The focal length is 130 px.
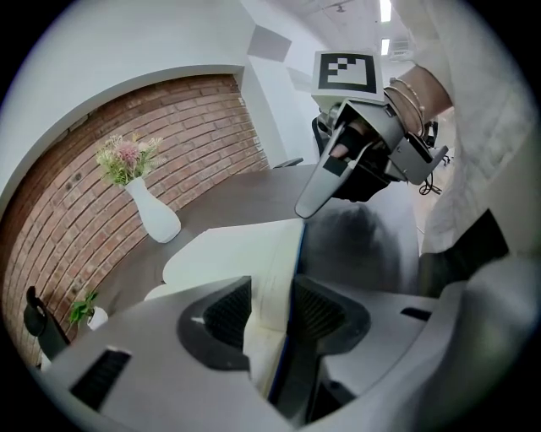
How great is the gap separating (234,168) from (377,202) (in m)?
0.785

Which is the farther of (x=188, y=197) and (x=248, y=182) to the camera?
(x=188, y=197)

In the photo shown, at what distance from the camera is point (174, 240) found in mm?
309

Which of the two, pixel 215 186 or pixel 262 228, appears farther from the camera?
pixel 215 186

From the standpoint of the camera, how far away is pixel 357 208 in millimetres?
180

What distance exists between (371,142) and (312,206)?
92 mm

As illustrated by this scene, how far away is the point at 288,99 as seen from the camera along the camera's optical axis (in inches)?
29.23

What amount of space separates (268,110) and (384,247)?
3.042 ft

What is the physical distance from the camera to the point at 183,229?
0.346m

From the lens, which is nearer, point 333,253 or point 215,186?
point 333,253

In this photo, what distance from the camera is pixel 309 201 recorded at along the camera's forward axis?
14.0 cm

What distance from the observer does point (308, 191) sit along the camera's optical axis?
134 mm

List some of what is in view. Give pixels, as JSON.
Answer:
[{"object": "book", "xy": [240, 252]}]

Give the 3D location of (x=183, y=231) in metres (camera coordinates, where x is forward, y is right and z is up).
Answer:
(0.337, -0.262, -0.048)

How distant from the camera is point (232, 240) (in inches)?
6.73

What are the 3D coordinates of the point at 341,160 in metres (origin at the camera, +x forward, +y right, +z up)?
(0.107, 0.068, 0.053)

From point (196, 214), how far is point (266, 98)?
80.0 cm

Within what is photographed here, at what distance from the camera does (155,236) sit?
0.954 ft
